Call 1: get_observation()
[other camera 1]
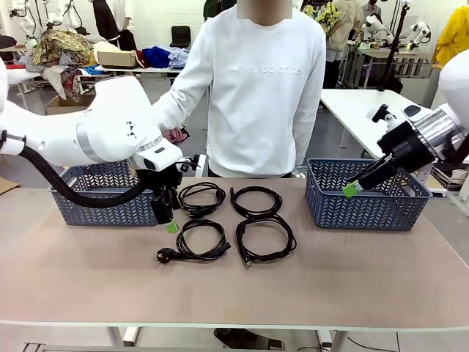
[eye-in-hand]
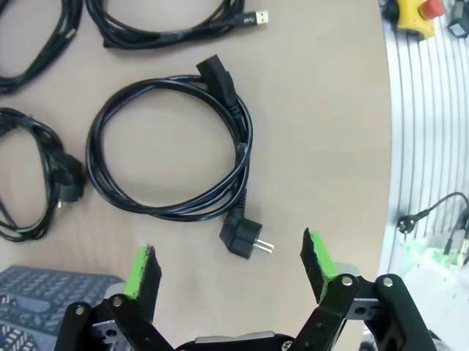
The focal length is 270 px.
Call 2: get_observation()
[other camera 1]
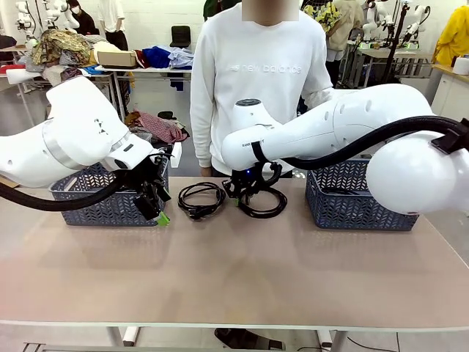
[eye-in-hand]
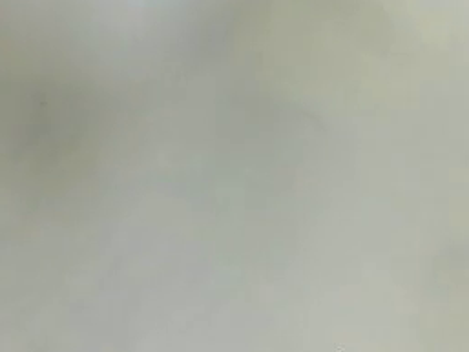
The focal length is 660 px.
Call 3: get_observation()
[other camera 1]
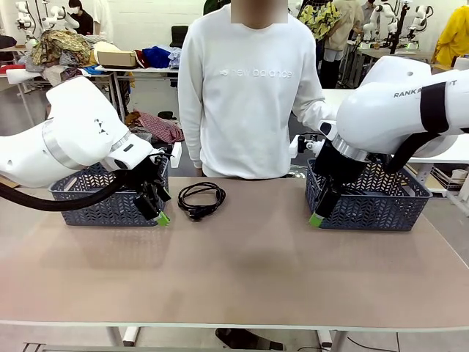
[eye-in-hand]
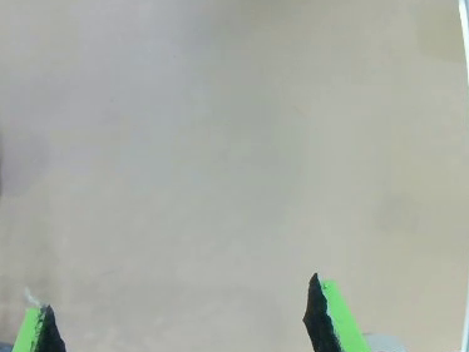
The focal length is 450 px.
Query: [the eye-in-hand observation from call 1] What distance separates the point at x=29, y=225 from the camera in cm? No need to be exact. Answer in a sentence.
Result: Along the camera's viewing axis, the point at x=29, y=225 is 25 centimetres out.
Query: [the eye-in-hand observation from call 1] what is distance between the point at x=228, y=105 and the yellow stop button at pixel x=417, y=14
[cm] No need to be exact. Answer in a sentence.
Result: The real-world distance between the point at x=228, y=105 and the yellow stop button at pixel x=417, y=14 is approximately 42 centimetres.
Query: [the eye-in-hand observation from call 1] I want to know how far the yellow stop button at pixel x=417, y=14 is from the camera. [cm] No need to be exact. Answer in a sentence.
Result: The camera depth at the yellow stop button at pixel x=417, y=14 is 33 centimetres.
